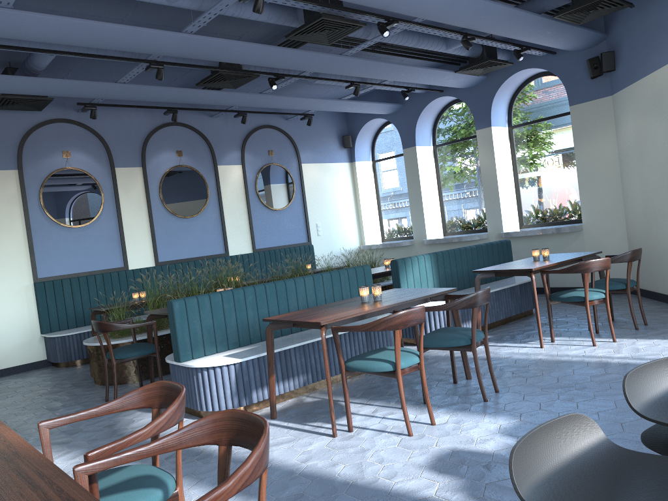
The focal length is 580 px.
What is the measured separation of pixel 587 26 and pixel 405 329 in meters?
4.98

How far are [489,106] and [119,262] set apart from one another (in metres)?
6.18

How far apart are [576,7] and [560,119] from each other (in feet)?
9.31

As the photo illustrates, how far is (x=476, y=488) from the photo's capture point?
2824 millimetres

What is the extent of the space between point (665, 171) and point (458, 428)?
463cm

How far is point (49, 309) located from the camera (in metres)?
7.84

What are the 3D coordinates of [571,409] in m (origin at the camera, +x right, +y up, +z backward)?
(1.53, -1.03, -3.73)

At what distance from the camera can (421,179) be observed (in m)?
10.4

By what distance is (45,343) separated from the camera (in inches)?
308

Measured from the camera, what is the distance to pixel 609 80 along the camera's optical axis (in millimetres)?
7730

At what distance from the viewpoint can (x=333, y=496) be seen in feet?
9.62

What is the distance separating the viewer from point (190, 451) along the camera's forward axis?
384 centimetres

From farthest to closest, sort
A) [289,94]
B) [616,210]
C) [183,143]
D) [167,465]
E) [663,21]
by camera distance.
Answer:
[289,94] → [183,143] → [616,210] → [663,21] → [167,465]

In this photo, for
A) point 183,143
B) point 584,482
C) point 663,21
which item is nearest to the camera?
point 584,482

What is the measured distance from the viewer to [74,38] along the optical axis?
5308 mm

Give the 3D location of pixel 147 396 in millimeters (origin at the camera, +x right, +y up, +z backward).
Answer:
(-798, -625, -2470)

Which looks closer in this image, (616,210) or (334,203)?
(616,210)

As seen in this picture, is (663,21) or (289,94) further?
(289,94)

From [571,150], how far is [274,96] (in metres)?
4.54

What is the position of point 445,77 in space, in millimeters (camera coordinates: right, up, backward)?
(1665, 2578, -8610)

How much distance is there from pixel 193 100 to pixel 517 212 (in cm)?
539

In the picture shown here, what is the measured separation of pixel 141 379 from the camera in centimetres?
586

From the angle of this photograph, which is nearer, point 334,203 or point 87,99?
point 87,99
